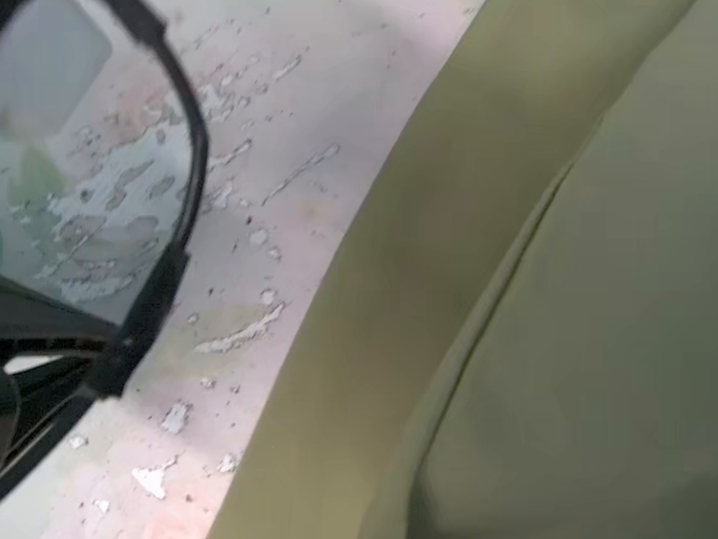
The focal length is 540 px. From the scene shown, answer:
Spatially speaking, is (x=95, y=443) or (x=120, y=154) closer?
(x=95, y=443)

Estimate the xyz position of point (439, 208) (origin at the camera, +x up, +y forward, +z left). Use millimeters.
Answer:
(24, 237, -35)

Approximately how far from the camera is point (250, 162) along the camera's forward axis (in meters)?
0.250

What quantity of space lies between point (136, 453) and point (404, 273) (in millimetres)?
130

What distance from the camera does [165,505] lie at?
218 mm

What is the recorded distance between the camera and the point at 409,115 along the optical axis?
249mm

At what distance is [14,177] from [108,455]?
0.129 meters

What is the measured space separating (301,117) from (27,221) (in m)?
0.133

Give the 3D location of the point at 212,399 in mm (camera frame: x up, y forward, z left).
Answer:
(-51, 226, 60)

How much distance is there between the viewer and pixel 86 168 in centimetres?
25.4

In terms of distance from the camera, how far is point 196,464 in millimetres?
221

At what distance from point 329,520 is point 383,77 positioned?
0.181m

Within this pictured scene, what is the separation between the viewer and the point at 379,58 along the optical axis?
257 mm

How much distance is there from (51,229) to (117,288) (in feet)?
0.140

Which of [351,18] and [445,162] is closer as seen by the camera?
[445,162]

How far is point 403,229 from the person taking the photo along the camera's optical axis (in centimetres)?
23.7

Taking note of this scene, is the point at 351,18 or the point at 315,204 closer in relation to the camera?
the point at 315,204

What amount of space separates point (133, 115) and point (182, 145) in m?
0.029

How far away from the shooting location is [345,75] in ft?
0.842

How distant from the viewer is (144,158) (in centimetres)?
25.3

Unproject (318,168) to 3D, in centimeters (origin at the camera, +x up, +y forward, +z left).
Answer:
(4.2, 24.7, 1.8)
